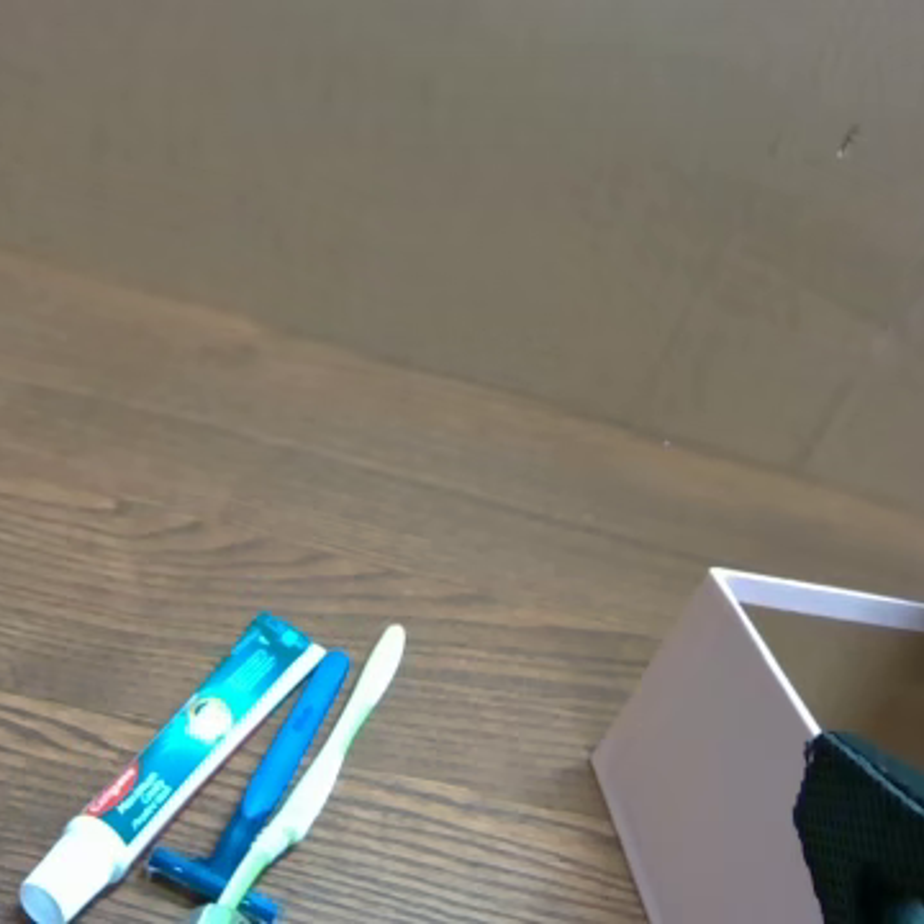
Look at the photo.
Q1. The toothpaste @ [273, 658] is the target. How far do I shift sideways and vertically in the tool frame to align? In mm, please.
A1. left by 47 millimetres, down by 133 millimetres

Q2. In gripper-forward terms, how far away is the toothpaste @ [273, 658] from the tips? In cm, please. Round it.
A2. 18 centimetres

